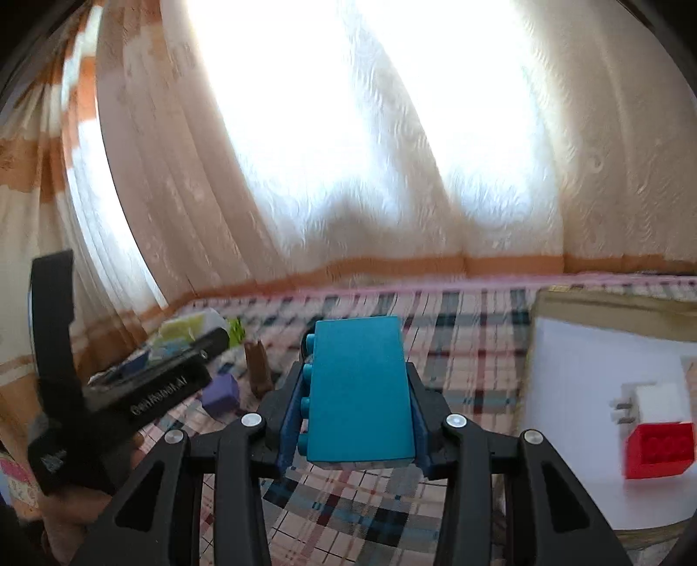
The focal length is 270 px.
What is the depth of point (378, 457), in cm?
8.0
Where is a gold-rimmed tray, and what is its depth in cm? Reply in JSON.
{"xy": [580, 348], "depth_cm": 16.7}
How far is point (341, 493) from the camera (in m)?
0.15
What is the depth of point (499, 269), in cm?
31.4
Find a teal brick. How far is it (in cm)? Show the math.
Location: (360, 388)
Edges: (309, 390), (409, 391)
Size in the image = √((409 − 309)² + (391 − 390)²) = 100 px
Real size ≈ 3.8 cm
Depth = focal length × real size / size in the image = 270 × 3.8 / 100 = 10.3 cm
